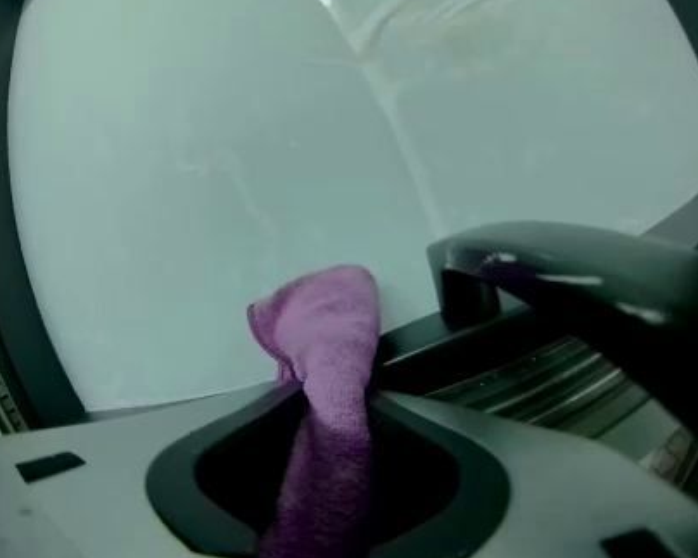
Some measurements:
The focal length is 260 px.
Which is nearer to us in this shot, the surface at (306, 251) or the cloth at (327, 443)?
[1] the cloth at (327, 443)
[2] the surface at (306, 251)
Answer:
1
Need depth of the surface at (498, 85) from the camera.
[1] 254 millimetres
[2] 175 millimetres
[3] 121 millimetres
Answer:
3
Tell me whether the surface at (325, 308) is closer to the camera than the surface at (463, 223).
[1] No
[2] Yes
Answer:
2
What's the z-distance of the surface at (178, 142) from the camera?
[1] 136 millimetres
[2] 443 millimetres
[3] 76 millimetres
[4] 246 millimetres
Answer:
1
Is the surface at (412, 408) less than 40 millimetres away from where the picture was taken?
[1] Yes
[2] No
Answer:
2
So is the surface at (284, 56) further from the camera than 290 millimetres, would you say?
[1] Yes
[2] No
Answer:
2
